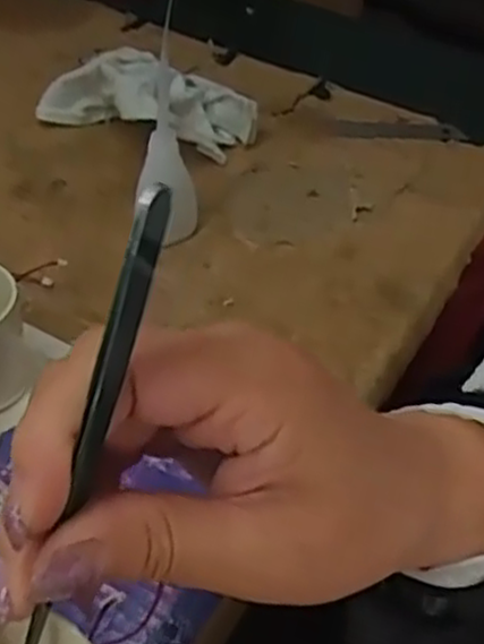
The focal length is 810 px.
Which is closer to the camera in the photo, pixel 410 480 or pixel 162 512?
pixel 162 512

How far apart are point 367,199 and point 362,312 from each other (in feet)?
0.316

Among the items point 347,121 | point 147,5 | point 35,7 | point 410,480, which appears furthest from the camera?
point 147,5

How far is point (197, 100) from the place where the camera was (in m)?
0.510

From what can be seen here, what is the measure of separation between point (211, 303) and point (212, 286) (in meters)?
0.013

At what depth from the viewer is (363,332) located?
0.409m

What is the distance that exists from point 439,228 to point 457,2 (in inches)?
34.49

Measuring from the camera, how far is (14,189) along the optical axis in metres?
0.469

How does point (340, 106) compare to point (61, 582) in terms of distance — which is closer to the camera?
point (61, 582)

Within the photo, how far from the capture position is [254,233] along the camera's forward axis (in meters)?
0.460

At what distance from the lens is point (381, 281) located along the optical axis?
0.438 m

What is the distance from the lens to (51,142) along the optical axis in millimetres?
499

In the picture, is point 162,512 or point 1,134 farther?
point 1,134

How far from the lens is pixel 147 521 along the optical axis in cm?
17.5

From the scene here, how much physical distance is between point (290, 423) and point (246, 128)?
0.358 meters

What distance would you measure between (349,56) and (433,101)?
0.262ft

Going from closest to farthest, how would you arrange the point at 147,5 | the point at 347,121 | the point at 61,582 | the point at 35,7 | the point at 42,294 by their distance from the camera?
the point at 61,582
the point at 42,294
the point at 347,121
the point at 35,7
the point at 147,5

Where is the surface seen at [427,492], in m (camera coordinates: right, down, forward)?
(0.050, 0.046, 0.217)

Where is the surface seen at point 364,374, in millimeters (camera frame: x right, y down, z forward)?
(58, 25, 388)

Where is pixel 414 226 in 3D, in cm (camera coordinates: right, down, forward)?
(10.0, -5.5, 47.2)

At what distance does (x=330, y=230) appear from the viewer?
0.466m

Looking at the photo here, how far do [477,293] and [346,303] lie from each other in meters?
0.542

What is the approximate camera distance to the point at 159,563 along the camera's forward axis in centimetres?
17.4
